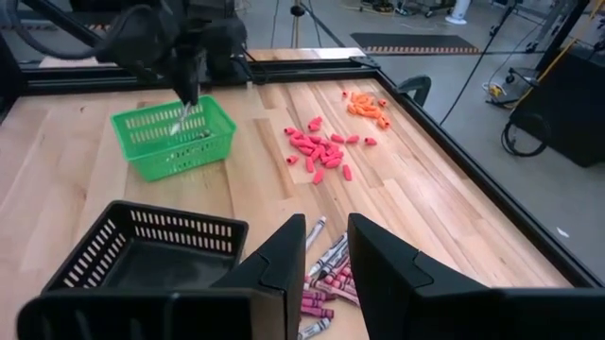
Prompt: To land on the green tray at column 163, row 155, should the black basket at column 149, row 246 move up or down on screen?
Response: up

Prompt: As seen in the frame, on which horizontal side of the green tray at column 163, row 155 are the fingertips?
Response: right

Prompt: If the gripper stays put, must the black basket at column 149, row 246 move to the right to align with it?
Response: yep

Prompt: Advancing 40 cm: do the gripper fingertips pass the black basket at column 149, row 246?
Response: yep

